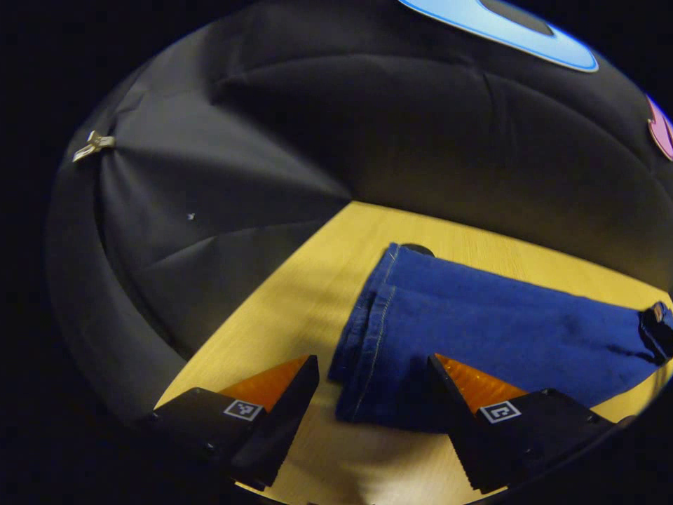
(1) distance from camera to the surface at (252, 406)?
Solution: Approx. 2.7 in.
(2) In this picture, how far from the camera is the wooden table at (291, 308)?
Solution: Approx. 8.4 in.
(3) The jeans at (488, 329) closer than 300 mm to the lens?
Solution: Yes.
